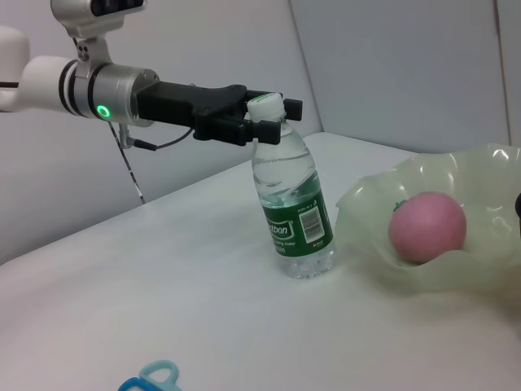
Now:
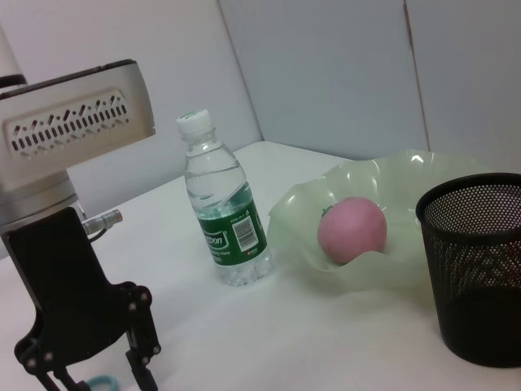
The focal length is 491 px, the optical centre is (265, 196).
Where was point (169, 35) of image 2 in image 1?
[234, 20]
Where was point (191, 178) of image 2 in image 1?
[259, 164]
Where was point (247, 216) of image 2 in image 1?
[315, 206]
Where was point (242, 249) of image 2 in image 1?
[307, 241]
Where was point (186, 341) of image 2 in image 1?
[247, 332]
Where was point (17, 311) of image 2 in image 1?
[78, 290]
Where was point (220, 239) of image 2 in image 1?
[285, 229]
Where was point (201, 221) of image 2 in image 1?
[266, 209]
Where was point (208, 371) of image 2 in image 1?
[271, 365]
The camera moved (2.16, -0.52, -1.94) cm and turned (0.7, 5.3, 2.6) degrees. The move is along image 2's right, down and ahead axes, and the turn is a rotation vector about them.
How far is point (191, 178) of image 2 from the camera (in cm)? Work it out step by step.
Match in image 1: (259, 164)
Lens distortion: small
With the camera's turn undone = (259, 164) rotated by (-0.7, -5.3, -2.6) degrees = (212, 171)
Parallax in x = 212 − 191 = 21 px
Pixels from centre = 212 − 265 = -53 px
Depth = (focal length × move right − pixels from centre × move ahead) ÷ parallax = (491 × 2.16 − (-53) × (-1.94)) ÷ 21 = (1060.56 − 102.82) ÷ 21 = 957.74 ÷ 21 = 45.6 cm
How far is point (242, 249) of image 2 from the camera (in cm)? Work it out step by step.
Match in image 1: (307, 241)
Lens distortion: small
With the camera's turn undone = (307, 241) rotated by (-0.7, -5.3, -2.6) degrees = (264, 246)
Parallax in x = 264 − 242 = 22 px
Pixels from centre = 264 − 265 = -1 px
Depth = (focal length × move right − pixels from centre × move ahead) ÷ parallax = (491 × 2.16 − (-1) × (-1.94)) ÷ 22 = (1060.56 − 1.94) ÷ 22 = 1058.62 ÷ 22 = 48.1 cm
